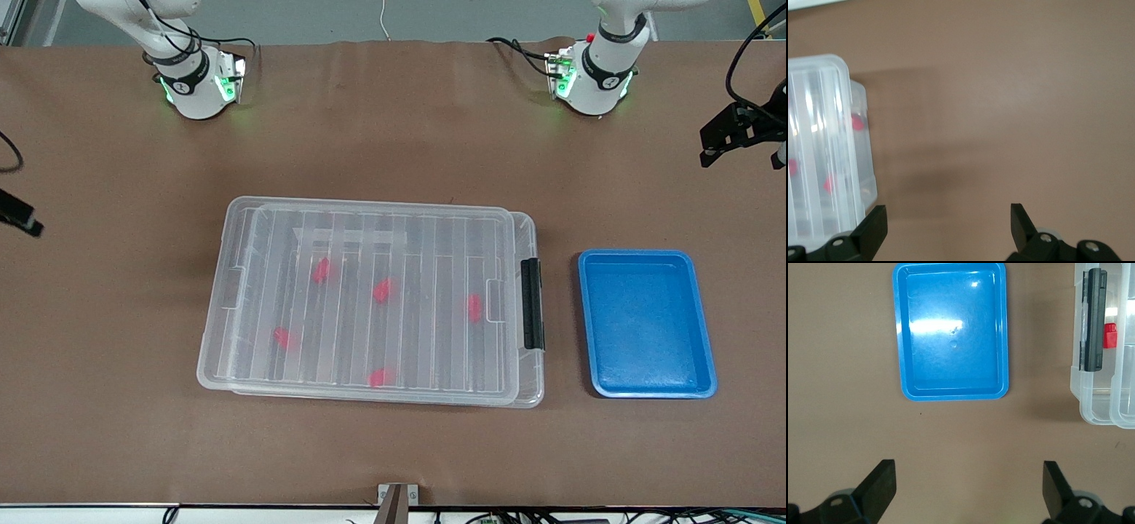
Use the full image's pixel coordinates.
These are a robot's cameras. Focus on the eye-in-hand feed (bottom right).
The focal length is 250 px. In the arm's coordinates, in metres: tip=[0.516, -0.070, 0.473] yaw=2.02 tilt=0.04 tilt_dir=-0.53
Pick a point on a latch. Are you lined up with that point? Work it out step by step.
Latch: pixel (1094, 320)
Where the gripper would land: (988, 384)
Error right in the image: about 0.193 m
Error up in the image: about 0.132 m
Image right, in the arm's axes = (cos(yaw), sin(yaw)) = (cos(2.02), sin(2.02)) = (-0.434, 0.901)
Image up, in the arm's axes = (-sin(yaw), cos(yaw)) = (-0.901, -0.434)
Move = error right * image right + error up * image up = 0.193 * (-0.434, 0.901) + 0.132 * (-0.901, -0.434) = (-0.203, 0.117) m
New position = tip + move = (0.516, -0.070) + (-0.203, 0.117) = (0.313, 0.047) m
Length of the move = sqrt((-0.203)^2 + 0.117^2) = 0.234 m
Lined up (within 0.02 m)? 0.234 >= 0.02, so no
